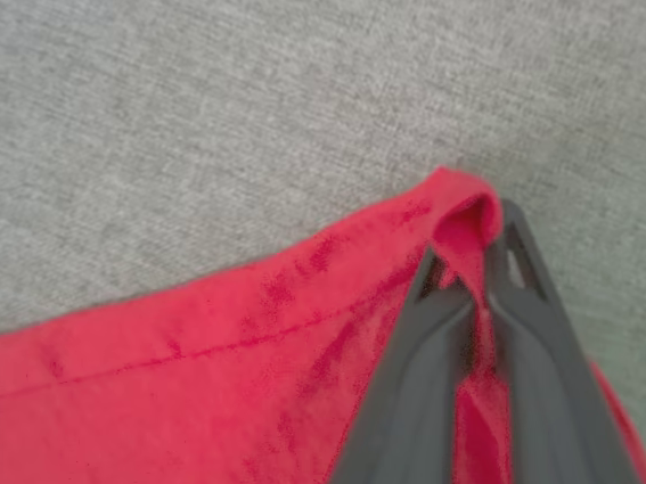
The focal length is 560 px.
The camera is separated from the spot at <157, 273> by 0.127 meters.
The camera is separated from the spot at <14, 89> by 0.131 meters.
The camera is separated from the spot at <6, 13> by 0.130 meters.
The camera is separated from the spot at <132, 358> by 0.126 meters.
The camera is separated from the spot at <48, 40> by 0.128 meters.
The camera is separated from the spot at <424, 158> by 0.112 meters.
